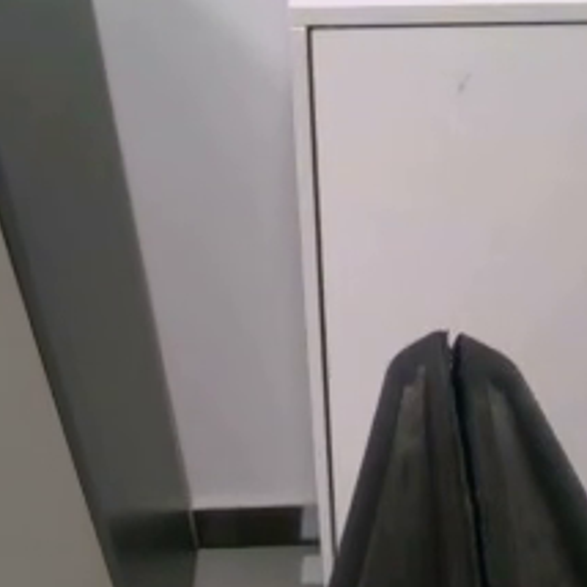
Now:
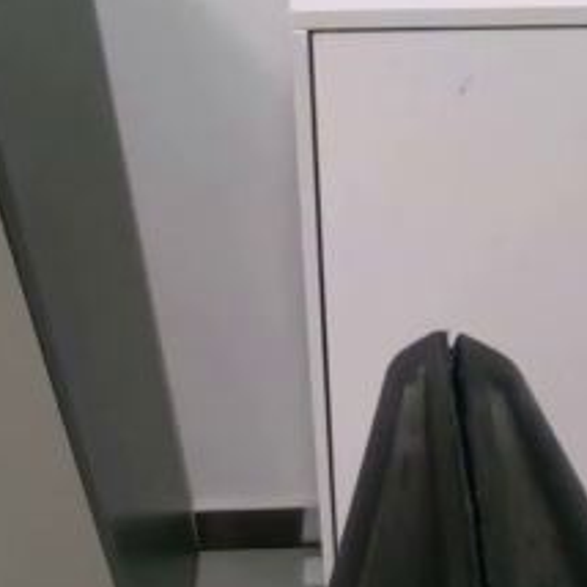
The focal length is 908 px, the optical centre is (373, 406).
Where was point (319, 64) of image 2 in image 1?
[318, 61]
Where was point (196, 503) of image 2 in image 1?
[194, 501]
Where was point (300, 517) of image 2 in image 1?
[298, 514]
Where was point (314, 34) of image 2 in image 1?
[312, 30]
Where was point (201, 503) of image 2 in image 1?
[199, 501]
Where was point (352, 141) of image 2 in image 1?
[351, 139]
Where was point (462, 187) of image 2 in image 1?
[461, 185]
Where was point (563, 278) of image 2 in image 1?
[563, 276]
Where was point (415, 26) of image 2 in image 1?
[414, 23]
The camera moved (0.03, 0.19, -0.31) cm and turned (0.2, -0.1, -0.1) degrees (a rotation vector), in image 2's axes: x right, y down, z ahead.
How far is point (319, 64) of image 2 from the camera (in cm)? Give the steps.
Match in image 1: (318, 61)
Lens distortion: small
Without the rotation = (318, 61) rotated by (-0.2, 0.1, 0.1) degrees = (320, 65)
Disparity in x = 320 - 319 = 1 px, too small to triangulate
Depth by eye ≈ 53.5 cm
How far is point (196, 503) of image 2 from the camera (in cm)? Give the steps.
Match in image 1: (194, 501)
Lens distortion: small
Without the rotation = (194, 501) rotated by (-0.2, 0.1, 0.1) degrees = (195, 504)
Disparity in x = 195 - 196 = -1 px, too small to triangulate
Depth by eye ≈ 125.8 cm
